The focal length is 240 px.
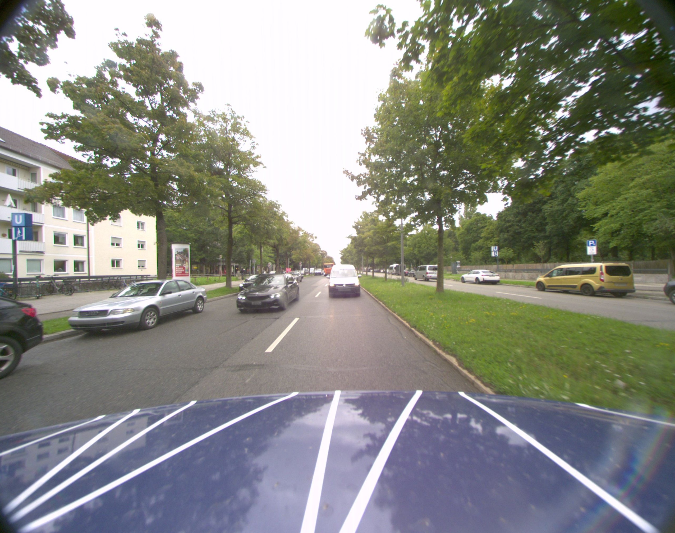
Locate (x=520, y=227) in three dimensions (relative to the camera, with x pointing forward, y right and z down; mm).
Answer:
(46064, 35061, -7453)

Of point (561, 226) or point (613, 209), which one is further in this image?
point (561, 226)

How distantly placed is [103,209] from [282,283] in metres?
8.23

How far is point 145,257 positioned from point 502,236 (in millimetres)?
64950

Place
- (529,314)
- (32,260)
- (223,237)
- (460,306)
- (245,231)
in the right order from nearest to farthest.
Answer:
(529,314) → (460,306) → (245,231) → (32,260) → (223,237)

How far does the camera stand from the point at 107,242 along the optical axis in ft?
102

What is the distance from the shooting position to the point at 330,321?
770cm

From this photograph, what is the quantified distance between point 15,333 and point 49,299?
559 inches

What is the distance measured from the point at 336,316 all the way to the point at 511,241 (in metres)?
53.1

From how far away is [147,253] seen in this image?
37574mm

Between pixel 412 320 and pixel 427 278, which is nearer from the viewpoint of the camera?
pixel 412 320

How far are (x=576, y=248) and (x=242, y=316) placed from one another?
252ft

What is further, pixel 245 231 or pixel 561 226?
pixel 561 226

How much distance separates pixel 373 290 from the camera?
49.0 feet

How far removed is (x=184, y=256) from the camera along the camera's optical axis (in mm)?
21566

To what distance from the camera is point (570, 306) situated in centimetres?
974

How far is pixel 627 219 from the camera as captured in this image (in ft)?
82.5

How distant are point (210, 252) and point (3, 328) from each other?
1893 inches

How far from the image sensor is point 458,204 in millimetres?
8951

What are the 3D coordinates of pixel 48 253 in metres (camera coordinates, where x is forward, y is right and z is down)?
(24.58, -29.39, -1.30)

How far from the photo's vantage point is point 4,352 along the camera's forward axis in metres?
3.85

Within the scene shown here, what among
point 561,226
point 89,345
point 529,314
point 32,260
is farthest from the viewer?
point 561,226

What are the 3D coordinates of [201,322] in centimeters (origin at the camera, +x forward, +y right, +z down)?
(823, -467, 193)
